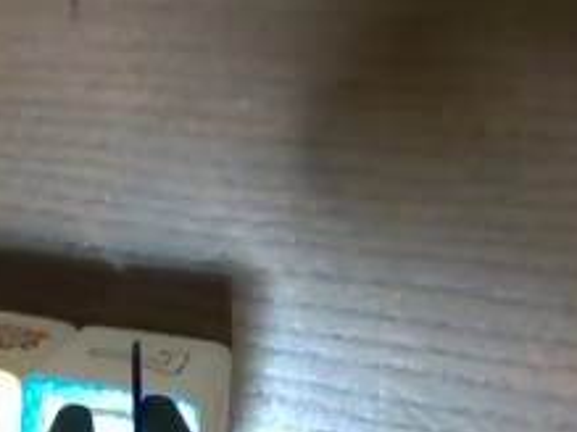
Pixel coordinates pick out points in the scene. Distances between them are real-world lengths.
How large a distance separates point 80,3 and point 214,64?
28mm

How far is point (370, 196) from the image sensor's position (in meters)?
0.156

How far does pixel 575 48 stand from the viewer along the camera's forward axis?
0.150m

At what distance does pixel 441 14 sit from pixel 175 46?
46 millimetres

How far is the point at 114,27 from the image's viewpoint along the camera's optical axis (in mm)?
156

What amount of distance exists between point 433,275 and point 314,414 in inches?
1.32

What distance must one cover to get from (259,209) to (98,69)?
0.131 feet

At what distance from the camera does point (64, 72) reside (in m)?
0.158

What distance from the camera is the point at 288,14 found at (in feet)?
0.502

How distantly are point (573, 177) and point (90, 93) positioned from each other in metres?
0.084

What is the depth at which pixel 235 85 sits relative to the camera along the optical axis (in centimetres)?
15.6

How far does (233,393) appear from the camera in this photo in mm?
164

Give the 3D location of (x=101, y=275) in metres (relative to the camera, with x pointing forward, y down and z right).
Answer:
(0.164, 0.012, -0.036)

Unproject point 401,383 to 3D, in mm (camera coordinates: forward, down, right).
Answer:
(161, 29, 19)

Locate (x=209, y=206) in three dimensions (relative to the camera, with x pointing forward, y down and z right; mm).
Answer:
(159, -2, -15)

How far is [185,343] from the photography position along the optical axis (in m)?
0.161

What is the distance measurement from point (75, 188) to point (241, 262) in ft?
0.114

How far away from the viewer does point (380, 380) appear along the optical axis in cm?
16.1
